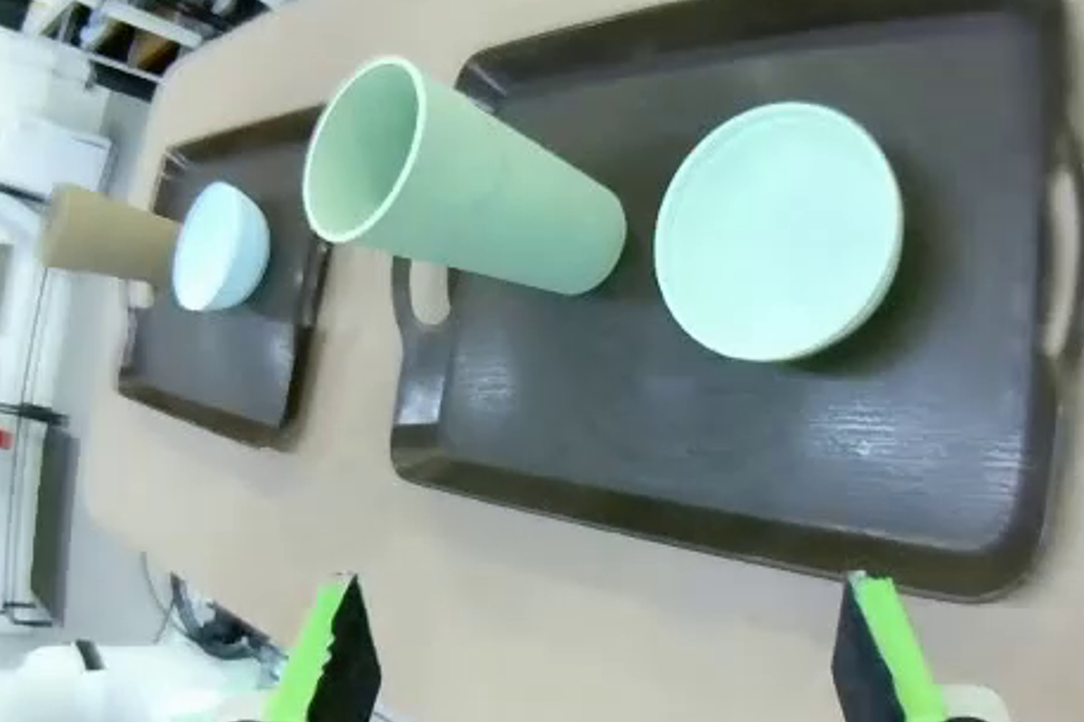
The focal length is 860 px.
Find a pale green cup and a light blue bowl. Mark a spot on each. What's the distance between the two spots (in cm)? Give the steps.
Pale green cup: at (417, 176), depth: about 34.9 cm
Light blue bowl: at (221, 254), depth: about 68.0 cm
Offset in the image plane: about 23.7 cm
Depth offset = 68.0 - 34.9 = 33.1 cm
Straight-line distance = sqrt(offset in the image plane^2 + depth offset^2) = sqrt(23.7^2 + 33.1^2) = 40.7 cm
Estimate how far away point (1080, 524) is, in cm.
30.7
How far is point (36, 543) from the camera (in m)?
3.628
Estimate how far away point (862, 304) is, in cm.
32.3
